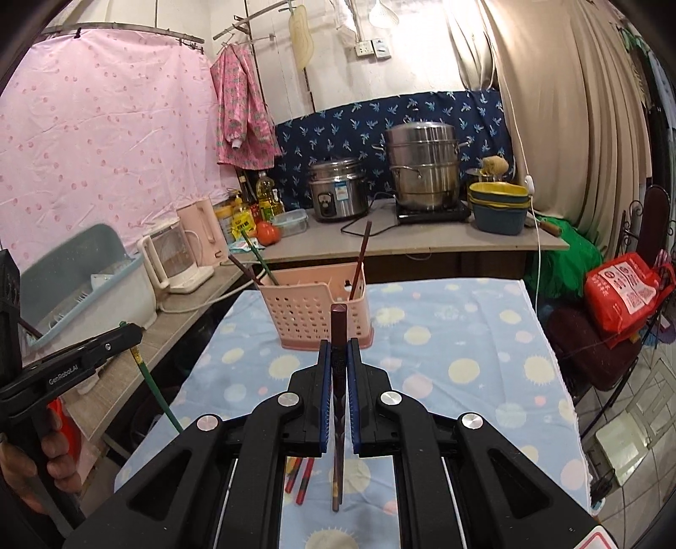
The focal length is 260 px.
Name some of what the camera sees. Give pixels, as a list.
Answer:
- dark brown chopstick (336, 430)

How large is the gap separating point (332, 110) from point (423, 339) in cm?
114.6

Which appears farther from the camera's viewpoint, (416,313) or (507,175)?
(507,175)

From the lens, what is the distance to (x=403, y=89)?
1027mm

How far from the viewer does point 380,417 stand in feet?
0.228

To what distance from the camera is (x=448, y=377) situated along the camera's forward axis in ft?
1.202

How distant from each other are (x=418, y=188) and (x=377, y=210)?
13.17 inches

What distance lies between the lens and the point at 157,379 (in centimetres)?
71.7

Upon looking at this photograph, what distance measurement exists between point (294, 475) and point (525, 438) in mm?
308

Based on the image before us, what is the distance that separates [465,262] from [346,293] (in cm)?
57.8

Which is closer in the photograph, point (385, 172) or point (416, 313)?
point (416, 313)

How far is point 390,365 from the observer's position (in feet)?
1.370

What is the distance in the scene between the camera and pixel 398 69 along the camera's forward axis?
0.972 m

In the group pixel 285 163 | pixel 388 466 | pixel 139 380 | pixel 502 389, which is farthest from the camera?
pixel 285 163

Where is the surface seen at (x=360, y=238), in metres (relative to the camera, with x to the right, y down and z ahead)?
(0.071, -0.156, 0.885)

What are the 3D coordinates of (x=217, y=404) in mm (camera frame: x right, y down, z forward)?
(-220, 216, 399)

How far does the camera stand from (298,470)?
0.278m

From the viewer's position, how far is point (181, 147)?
0.892m
